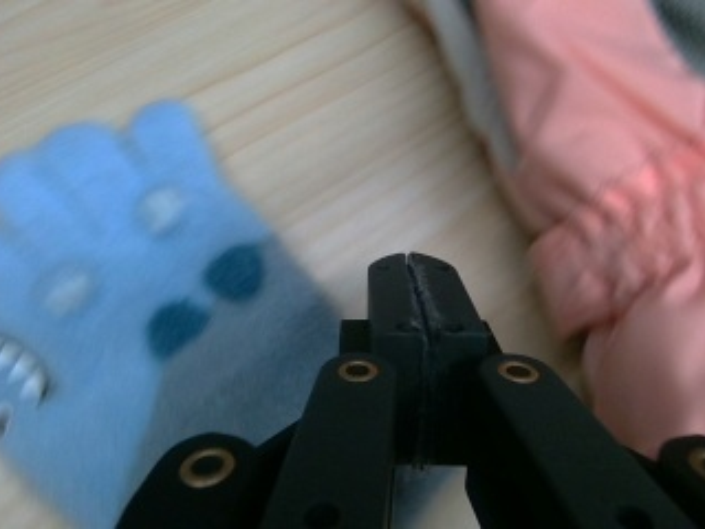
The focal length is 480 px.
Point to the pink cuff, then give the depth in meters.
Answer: [670, 254], 0.081 m
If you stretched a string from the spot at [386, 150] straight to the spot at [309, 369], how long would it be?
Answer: 0.065 m
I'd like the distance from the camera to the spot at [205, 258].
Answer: 0.122 m
